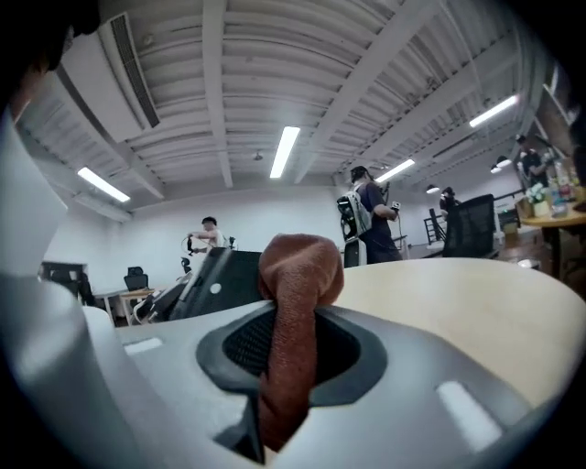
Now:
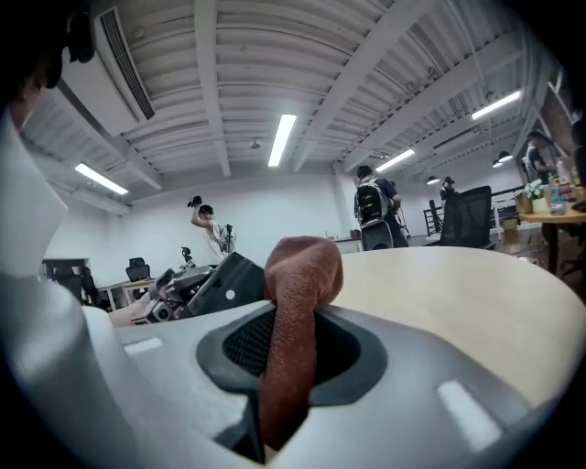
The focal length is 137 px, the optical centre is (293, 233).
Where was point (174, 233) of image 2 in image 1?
[174, 243]
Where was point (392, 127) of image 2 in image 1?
[392, 138]
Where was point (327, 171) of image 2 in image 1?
[328, 183]
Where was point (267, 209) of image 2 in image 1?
[269, 220]
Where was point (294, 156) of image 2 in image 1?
[295, 167]
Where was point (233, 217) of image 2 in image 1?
[234, 228]
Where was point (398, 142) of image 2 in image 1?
[398, 152]
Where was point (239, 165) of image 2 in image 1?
[241, 176]
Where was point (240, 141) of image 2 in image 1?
[243, 152]
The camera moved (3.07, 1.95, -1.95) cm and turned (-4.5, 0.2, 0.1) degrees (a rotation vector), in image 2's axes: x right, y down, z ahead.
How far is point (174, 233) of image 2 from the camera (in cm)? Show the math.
In image 1: (174, 243)
Lens distortion: too large to triangulate
Depth by eye ≈ 272.0 cm
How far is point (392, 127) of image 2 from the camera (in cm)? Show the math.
In image 1: (392, 138)
Lens distortion: too large to triangulate
Depth by eye ≈ 222.0 cm
